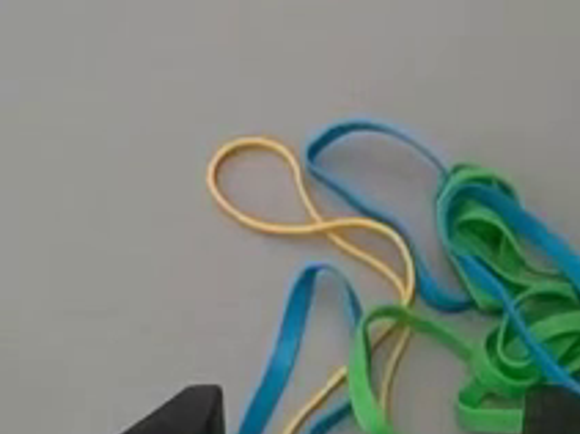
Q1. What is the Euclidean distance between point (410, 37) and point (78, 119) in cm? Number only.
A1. 11.7

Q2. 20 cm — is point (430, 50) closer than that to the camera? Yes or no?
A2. no

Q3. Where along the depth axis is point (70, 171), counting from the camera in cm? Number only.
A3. 28.6

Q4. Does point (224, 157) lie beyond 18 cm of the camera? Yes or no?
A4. yes

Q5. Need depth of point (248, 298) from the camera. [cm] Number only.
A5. 25.9

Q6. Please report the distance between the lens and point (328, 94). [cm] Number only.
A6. 30.0

